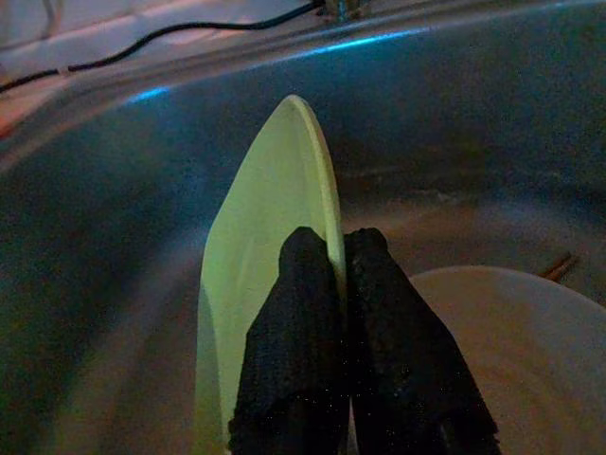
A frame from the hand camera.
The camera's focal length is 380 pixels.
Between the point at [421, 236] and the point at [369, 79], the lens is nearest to the point at [369, 79].
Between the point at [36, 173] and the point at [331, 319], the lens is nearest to the point at [331, 319].
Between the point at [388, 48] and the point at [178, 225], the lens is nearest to the point at [388, 48].
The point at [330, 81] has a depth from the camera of 31 centimeters.
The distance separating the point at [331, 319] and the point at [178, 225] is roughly 34 centimeters.
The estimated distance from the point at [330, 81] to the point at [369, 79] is 3 centimeters.
